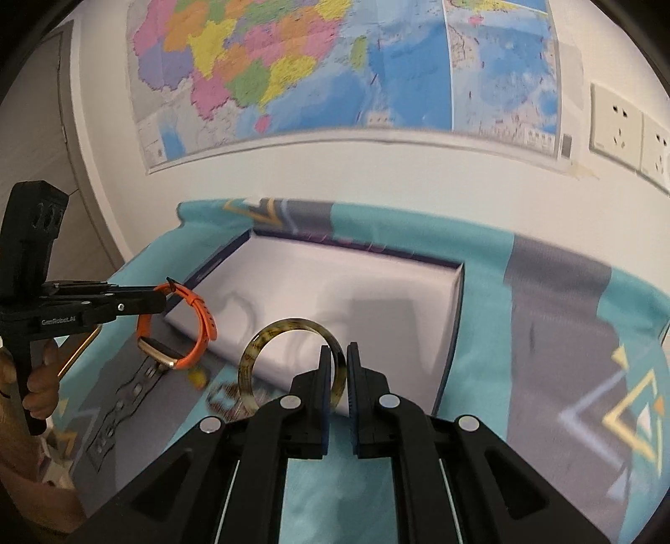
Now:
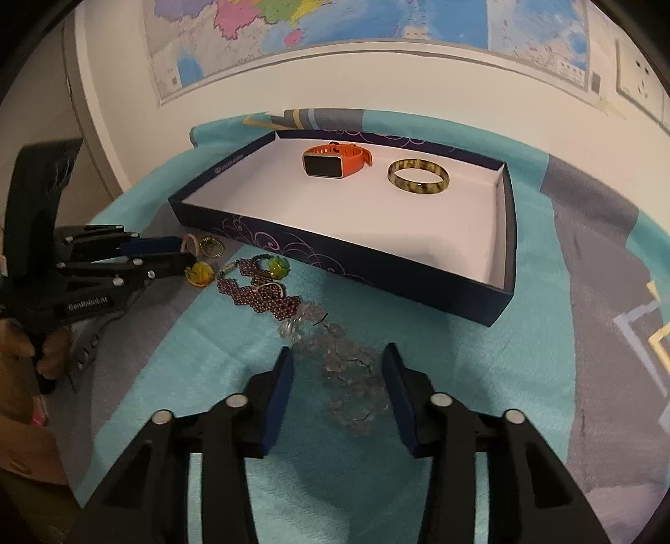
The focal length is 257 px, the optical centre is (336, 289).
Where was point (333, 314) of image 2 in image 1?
hidden
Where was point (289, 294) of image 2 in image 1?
hidden
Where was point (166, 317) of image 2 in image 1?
[169, 424]
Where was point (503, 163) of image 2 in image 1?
[462, 263]
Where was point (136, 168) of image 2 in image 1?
[129, 228]
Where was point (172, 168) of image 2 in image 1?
[161, 251]
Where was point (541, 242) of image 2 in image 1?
[491, 347]
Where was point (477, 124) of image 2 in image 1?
[441, 212]
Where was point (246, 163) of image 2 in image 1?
[224, 268]
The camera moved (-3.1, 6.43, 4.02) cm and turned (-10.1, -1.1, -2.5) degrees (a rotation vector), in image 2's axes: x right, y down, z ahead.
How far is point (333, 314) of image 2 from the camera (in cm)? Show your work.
Match in image 1: hidden, so can't triangulate
Estimated depth ≈ 14.6 cm
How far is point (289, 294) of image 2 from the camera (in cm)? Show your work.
Match in image 1: hidden, so can't triangulate
Estimated depth ≈ 15.9 cm
